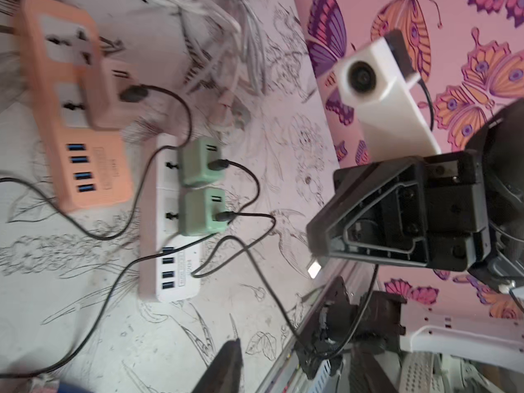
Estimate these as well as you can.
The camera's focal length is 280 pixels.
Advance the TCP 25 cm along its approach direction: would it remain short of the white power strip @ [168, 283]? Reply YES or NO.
NO.
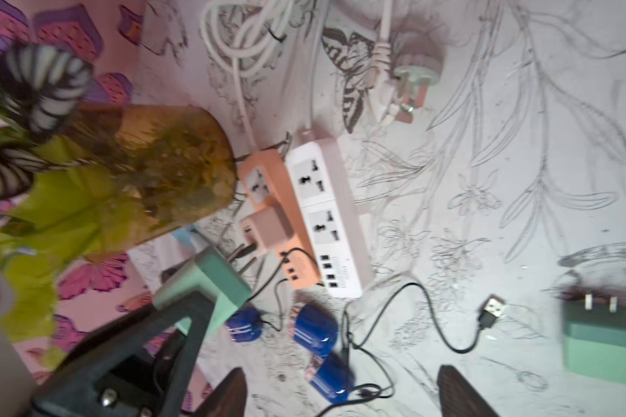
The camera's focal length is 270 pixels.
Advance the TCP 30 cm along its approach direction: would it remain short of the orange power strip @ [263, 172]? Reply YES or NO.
NO.
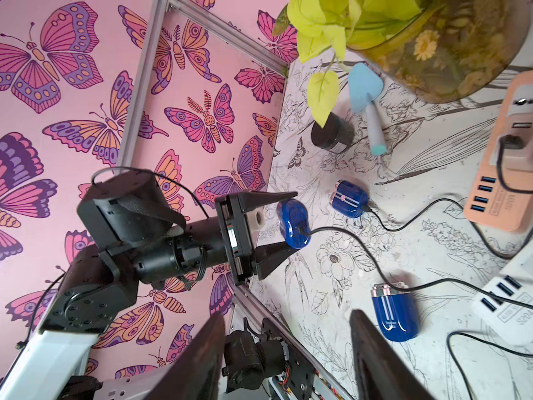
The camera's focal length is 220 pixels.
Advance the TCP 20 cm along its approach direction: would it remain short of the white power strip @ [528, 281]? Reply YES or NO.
NO.
